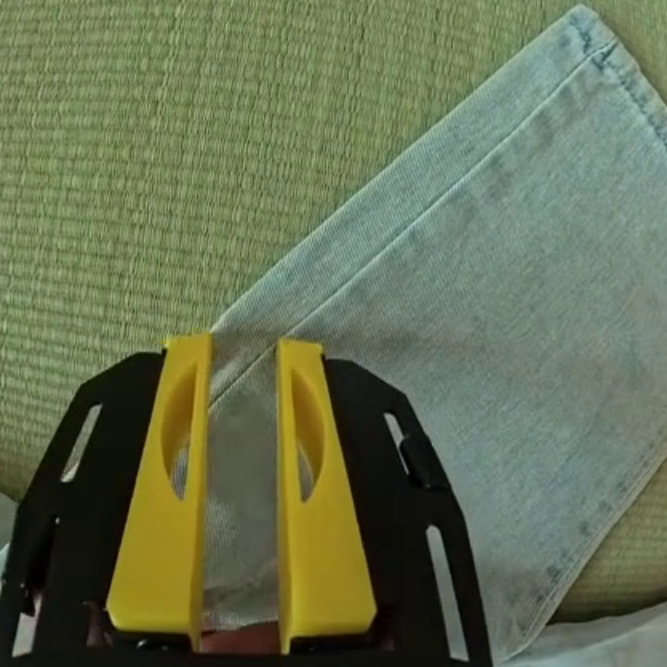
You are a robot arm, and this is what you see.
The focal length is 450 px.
Prompt: What is the depth value of the point at (x=243, y=195)?
A: 0.162 metres
B: 0.410 metres
C: 0.258 metres
D: 0.102 metres
Response: A: 0.162 metres

Prompt: please estimate depth for the point at (x=343, y=195)
A: 0.369 metres
B: 0.168 metres
C: 0.809 metres
Response: B: 0.168 metres

Prompt: Quick one: the point at (x=7, y=296) nearer the lens than the point at (x=488, y=573)?
A: Yes
B: No
Response: A: Yes

Prompt: Less than 0.07 metres between the lens and the point at (x=98, y=39)?
A: Yes
B: No
Response: B: No

Prompt: How far back from the lens is the point at (x=231, y=555)?
A: 0.168 metres
B: 0.101 metres
Response: A: 0.168 metres

Prompt: What's the camera depth reading for the point at (x=0, y=224)?
A: 0.320 metres
B: 0.147 metres
C: 0.068 metres
D: 0.031 metres
Response: B: 0.147 metres

